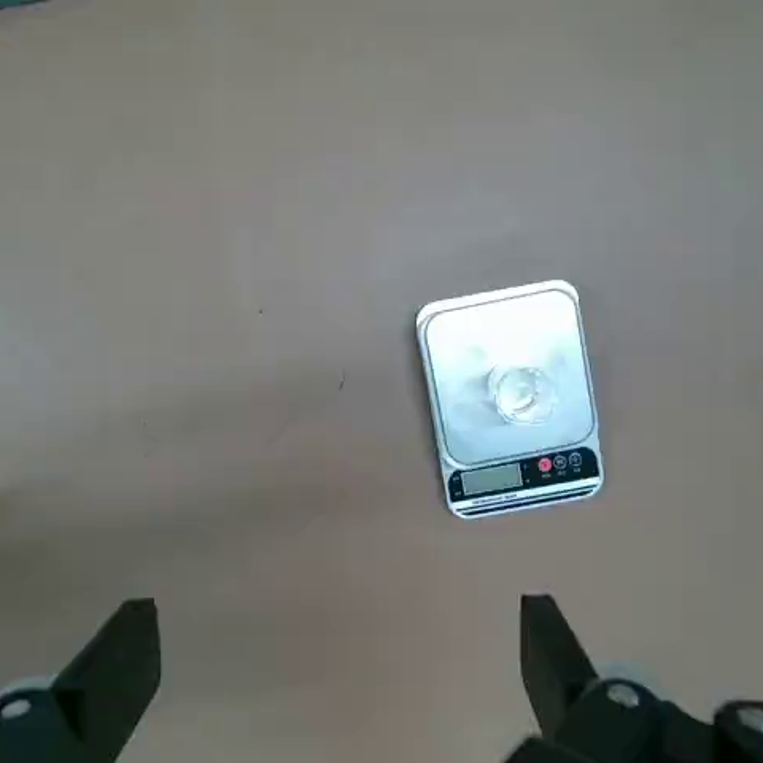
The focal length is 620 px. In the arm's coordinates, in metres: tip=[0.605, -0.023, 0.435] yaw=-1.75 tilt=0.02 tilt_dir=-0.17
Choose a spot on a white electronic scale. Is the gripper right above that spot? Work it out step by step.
White electronic scale: at (507, 395)
Where the gripper would land: (371, 400)
Gap right in the picture ≈ 0.122 m
Gap up in the picture ≈ 0.007 m
Picture right, in the arm's axes = (cos(yaw), sin(yaw)) = (cos(-1.75), sin(-1.75)) = (-0.178, -0.984)
Picture up, in the arm's axes = (-sin(yaw), cos(yaw)) = (0.984, -0.178)
Move = gap right × picture right + gap up × picture up = 0.122 × (-0.178, -0.984) + 0.007 × (0.984, -0.178) = (-0.015, -0.121) m
Target = tip + move = (0.605, -0.023) + (-0.015, -0.121) = (0.590, -0.144) m
Length of the move = √((-0.015)² + (-0.121)²) = 0.122 m
Lined up (within 0.02 m)? 0.122 ≥ 0.02, so no
